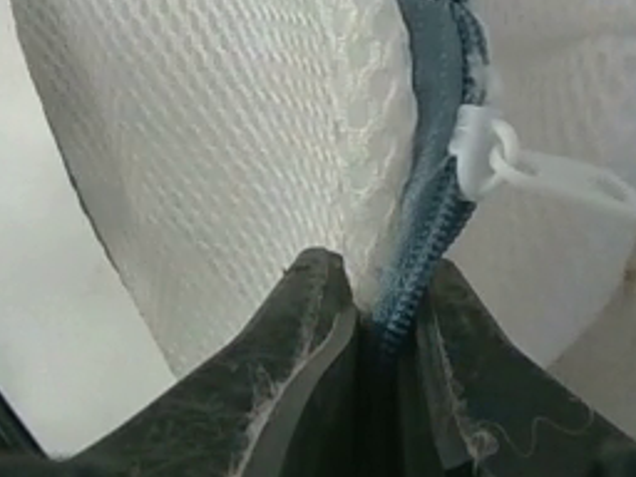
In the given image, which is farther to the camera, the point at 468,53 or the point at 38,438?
the point at 38,438

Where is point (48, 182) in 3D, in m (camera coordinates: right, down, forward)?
(-0.122, -0.027, 0.505)

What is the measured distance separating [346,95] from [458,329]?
1.20 inches

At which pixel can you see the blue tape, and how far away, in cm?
(393, 286), 12.0 cm

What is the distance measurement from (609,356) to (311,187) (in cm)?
8.1

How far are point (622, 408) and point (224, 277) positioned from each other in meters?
0.078

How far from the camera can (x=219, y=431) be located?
0.281 ft

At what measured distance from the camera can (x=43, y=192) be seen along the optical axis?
51.0 cm

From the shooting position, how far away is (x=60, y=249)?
48.0cm

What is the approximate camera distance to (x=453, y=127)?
4.56 inches

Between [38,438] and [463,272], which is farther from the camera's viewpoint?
[38,438]

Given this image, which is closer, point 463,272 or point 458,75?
point 458,75

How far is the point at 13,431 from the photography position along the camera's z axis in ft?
1.713

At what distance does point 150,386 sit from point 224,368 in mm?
292

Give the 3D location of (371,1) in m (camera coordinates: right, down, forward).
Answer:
(0.006, -0.027, 0.119)

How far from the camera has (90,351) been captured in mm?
443

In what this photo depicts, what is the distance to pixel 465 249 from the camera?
14.0 centimetres

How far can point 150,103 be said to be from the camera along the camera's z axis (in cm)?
17.2
